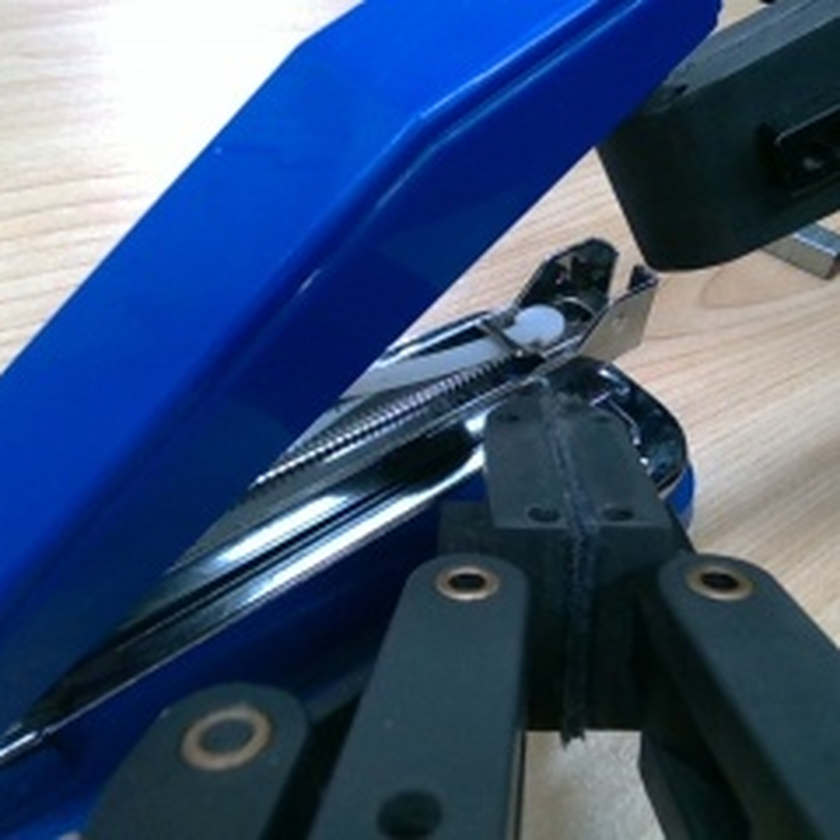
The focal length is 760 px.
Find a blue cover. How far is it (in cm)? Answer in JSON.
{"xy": [425, 113], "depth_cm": 7.0}
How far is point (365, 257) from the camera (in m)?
0.072
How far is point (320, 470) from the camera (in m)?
0.092
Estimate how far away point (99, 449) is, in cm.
7.2
